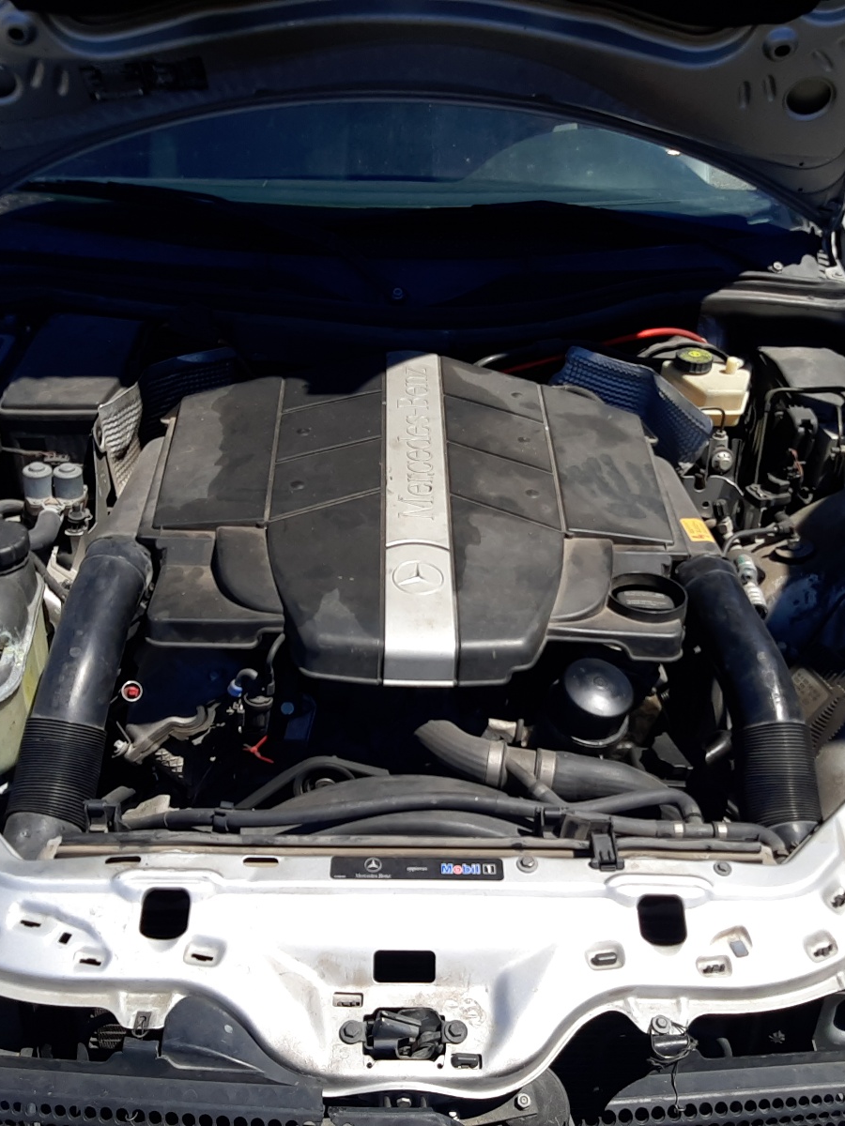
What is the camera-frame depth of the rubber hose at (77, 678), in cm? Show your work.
Edges: (117, 536), (36, 858)
True size parallel to the image plane ≈ 34.0 cm
Size in pixels = √((117 - 36)² + (858 - 536)²) = 332 px
Focal length ≈ 1130 px
Depth = focal length × true size / size in pixels = 1130 × 34.0 / 332 = 115.7 cm
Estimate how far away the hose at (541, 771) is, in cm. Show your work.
Edges: (422, 744), (699, 810)
True size parallel to the image plane ≈ 28.8 cm
Size in pixels = √((699 - 422)² + (810 - 744)²) = 285 px
Depth = focal length × true size / size in pixels = 1130 × 28.8 / 285 = 114.2 cm
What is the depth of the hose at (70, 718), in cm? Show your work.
Edges: (118, 536), (35, 857)
True size parallel to the image plane ≈ 34.0 cm
Size in pixels = √((118 - 35)² + (857 - 536)²) = 332 px
Depth = focal length × true size / size in pixels = 1130 × 34.0 / 332 = 115.7 cm
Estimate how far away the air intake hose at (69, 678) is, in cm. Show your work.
Edges: (117, 537), (34, 858)
True size parallel to the image plane ≈ 34.1 cm
Size in pixels = √((117 - 34)² + (858 - 537)²) = 332 px
Depth = focal length × true size / size in pixels = 1130 × 34.1 / 332 = 116.1 cm
